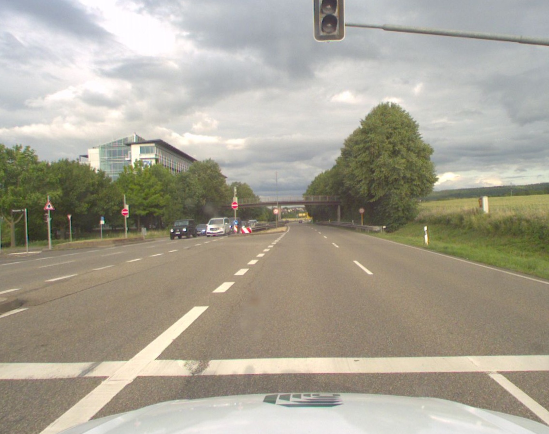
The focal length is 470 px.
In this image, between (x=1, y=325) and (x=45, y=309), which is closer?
(x=1, y=325)

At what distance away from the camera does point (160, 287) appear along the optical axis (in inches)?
436

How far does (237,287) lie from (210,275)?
267 centimetres

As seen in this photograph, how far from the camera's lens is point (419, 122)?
51.0 m

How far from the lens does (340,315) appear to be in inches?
289

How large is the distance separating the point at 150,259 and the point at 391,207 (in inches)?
1247

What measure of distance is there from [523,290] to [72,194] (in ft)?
182

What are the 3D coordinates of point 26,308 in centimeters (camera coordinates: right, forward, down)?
(-449, 883, 164)

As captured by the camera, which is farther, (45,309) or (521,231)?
(521,231)

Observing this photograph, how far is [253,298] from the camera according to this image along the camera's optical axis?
912 cm

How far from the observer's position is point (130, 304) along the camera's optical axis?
8825mm

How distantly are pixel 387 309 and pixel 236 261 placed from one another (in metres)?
10.2

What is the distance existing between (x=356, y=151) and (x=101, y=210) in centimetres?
3253

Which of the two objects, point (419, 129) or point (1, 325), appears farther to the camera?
point (419, 129)

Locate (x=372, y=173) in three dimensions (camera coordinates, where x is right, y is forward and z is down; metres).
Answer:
(10.02, 47.07, -4.34)

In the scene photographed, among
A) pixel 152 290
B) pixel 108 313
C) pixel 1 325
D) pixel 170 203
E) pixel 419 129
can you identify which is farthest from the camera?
pixel 170 203

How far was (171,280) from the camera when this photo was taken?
12.2 m

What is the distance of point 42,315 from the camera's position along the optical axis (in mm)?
8065

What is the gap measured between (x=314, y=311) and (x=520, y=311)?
127 inches

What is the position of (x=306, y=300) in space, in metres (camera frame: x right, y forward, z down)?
(0.61, 8.59, 1.51)

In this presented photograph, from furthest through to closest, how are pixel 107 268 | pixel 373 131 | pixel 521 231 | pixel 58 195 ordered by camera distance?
1. pixel 58 195
2. pixel 373 131
3. pixel 521 231
4. pixel 107 268

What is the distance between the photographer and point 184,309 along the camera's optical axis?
26.8 feet

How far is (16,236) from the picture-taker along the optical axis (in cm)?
5803
